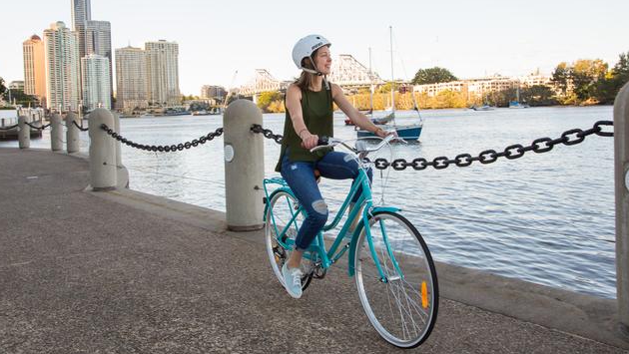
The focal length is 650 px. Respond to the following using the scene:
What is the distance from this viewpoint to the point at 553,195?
55.4 ft

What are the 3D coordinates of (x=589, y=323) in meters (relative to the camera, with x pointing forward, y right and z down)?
(3.45, 1.47, 0.78)

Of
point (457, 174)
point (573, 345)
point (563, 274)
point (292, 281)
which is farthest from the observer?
point (457, 174)

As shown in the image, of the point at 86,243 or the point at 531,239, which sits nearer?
the point at 86,243

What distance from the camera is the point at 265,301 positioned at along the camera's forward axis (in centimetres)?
407

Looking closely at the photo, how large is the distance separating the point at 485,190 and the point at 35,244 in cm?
1406

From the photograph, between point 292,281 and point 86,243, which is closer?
point 292,281

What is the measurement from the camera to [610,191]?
18.0m

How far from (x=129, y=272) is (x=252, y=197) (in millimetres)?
1815

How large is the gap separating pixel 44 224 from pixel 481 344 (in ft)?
17.4

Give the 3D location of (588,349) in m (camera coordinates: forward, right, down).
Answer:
(3.13, 1.32, 0.83)

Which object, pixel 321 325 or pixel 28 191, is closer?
pixel 321 325

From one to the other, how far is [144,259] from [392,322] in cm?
266

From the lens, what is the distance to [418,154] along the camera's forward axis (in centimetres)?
4296

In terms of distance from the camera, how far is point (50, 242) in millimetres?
6002

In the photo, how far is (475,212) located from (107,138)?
25.5 ft

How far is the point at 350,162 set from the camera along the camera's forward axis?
3590 millimetres

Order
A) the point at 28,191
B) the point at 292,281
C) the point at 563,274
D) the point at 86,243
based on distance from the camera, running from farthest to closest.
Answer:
the point at 28,191
the point at 563,274
the point at 86,243
the point at 292,281

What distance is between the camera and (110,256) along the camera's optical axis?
17.7 feet

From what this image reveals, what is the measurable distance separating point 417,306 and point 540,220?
33.9 feet

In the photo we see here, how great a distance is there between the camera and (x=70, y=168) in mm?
13790

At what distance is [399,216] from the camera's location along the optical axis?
10.2 feet

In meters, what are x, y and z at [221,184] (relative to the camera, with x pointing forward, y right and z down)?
(18.77, -2.70, 0.23)
